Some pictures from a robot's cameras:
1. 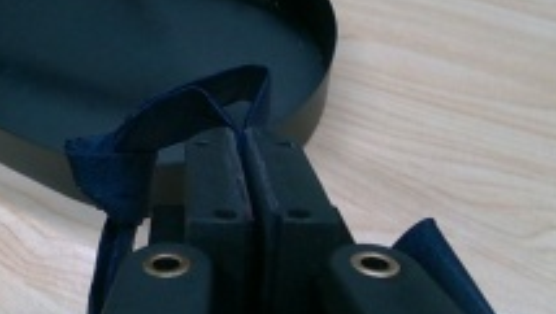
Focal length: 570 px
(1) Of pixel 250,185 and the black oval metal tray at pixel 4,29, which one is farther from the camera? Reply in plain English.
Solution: Of the black oval metal tray at pixel 4,29 and pixel 250,185, the one with the larger depth is the black oval metal tray at pixel 4,29.
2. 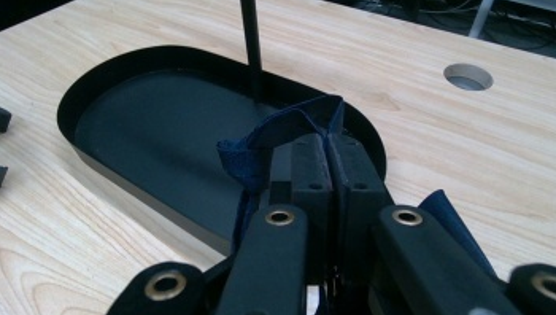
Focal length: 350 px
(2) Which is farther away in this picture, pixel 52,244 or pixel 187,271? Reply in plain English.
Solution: Of pixel 52,244 and pixel 187,271, the one sitting further away is pixel 52,244.
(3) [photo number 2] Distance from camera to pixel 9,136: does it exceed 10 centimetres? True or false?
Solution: True.
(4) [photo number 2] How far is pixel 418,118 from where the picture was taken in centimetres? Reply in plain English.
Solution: In camera coordinates, pixel 418,118 has a depth of 31.3 centimetres.
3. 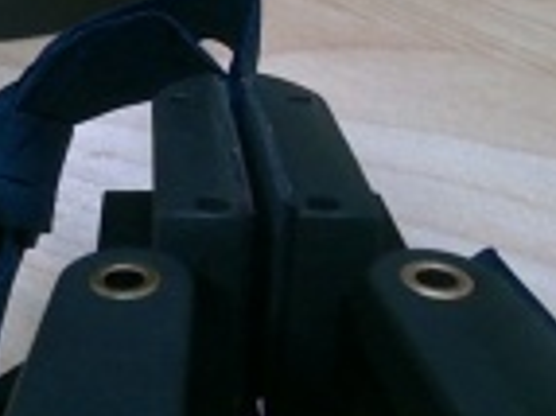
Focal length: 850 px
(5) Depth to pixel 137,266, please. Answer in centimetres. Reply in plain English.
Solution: The picture puts pixel 137,266 at a depth of 7.5 centimetres.
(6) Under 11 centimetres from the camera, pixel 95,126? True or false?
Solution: False.
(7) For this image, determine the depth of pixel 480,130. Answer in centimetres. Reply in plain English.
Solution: The distance between the lens and pixel 480,130 is 17.6 centimetres.
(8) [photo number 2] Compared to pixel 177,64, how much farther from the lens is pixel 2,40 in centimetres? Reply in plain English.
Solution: Depth-wise, pixel 2,40 exceeds pixel 177,64 by 7.3 centimetres.
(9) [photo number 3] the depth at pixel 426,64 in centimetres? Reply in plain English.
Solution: The distance between the camera and pixel 426,64 comes out to 18.4 centimetres.
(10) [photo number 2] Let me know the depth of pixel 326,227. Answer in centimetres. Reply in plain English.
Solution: Looking through the camera, pixel 326,227 is about 8.0 centimetres away.
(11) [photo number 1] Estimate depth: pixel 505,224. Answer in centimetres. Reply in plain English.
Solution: The depth at pixel 505,224 is 21.9 centimetres.
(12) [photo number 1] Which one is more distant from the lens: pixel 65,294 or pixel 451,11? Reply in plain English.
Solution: Comparing how far pixel 65,294 and pixel 451,11 are from the camera, the farther is pixel 451,11.
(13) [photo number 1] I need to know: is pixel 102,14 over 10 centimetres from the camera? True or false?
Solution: True.
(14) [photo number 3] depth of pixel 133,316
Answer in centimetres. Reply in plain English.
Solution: The range from the camera to pixel 133,316 is 6.8 centimetres.
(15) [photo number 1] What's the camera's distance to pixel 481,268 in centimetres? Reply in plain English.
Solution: From the lens, pixel 481,268 is about 20.6 centimetres away.
